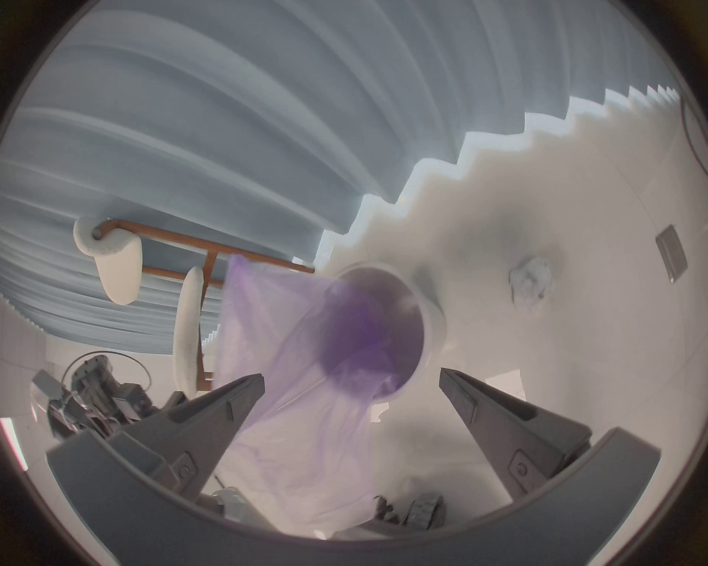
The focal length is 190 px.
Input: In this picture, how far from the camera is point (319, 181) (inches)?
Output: 19.4
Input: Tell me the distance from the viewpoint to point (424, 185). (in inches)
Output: 21.3
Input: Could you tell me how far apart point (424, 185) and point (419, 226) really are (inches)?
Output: 5.7
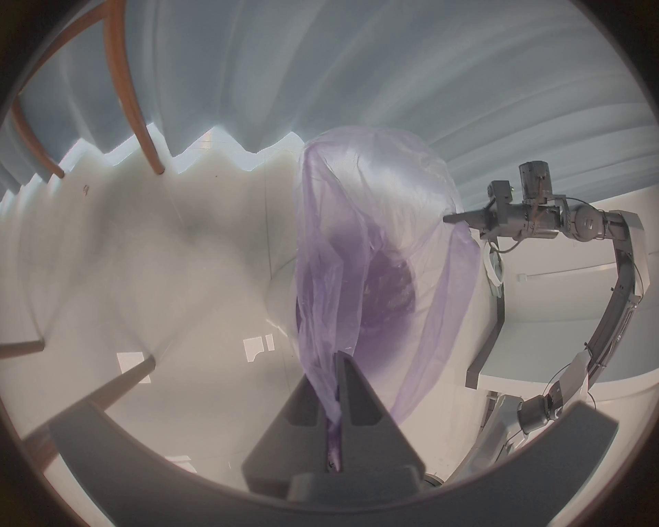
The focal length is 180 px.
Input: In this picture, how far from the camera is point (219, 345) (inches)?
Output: 12.8
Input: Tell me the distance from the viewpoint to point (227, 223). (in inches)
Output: 14.4
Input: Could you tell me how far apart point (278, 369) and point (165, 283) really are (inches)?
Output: 12.4
